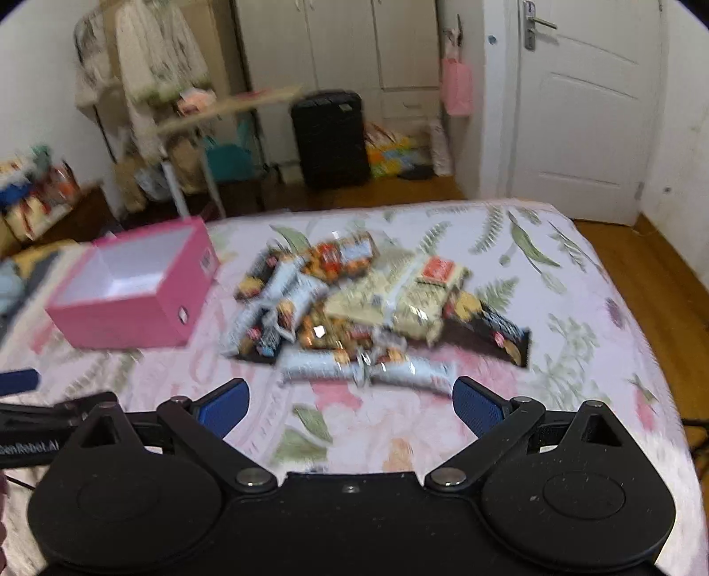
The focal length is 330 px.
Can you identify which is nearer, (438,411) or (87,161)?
(438,411)

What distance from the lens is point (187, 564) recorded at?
0.108 feet

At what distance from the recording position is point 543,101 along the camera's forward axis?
100.4cm

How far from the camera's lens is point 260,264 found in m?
0.55

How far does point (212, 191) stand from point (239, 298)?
3.803 feet

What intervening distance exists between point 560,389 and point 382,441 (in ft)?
0.71

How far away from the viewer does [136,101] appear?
1045 millimetres

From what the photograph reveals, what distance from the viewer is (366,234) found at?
1.736 feet

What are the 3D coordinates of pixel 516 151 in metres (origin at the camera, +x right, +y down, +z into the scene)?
(0.732, -0.690, 1.197)

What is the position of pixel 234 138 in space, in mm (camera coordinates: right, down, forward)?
(-699, -1028, 1721)

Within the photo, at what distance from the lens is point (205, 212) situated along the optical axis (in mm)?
1345

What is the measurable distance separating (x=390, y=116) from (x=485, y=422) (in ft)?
6.46

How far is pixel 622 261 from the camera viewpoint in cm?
116.7

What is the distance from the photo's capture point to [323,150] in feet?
5.24

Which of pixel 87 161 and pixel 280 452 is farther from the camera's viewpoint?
pixel 87 161

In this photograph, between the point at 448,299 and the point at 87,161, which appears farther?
the point at 87,161

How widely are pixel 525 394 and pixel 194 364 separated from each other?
43.5 cm
